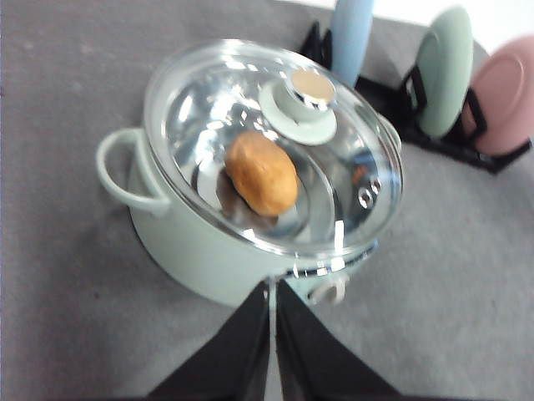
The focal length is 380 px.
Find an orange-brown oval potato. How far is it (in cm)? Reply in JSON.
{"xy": [262, 173], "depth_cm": 36.0}
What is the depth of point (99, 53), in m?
0.507
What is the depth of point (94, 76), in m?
0.483
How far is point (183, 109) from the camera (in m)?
0.358
